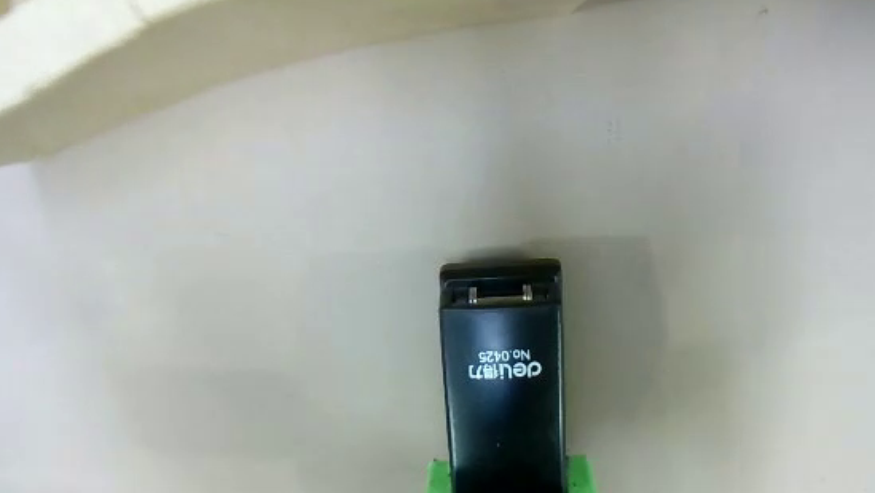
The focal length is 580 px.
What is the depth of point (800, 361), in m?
0.175
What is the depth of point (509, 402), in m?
0.126
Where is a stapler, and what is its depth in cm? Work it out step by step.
Location: (504, 465)
Endpoints: (451, 472), (567, 467)
Span in pixels = √((567 − 451)² + (472 − 467)²) = 116 px
Real span ≈ 2.7 cm
Depth = focal length × real span ÷ span in pixels = 580 × 2.7 ÷ 116 = 13.5 cm
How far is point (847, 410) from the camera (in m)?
0.182
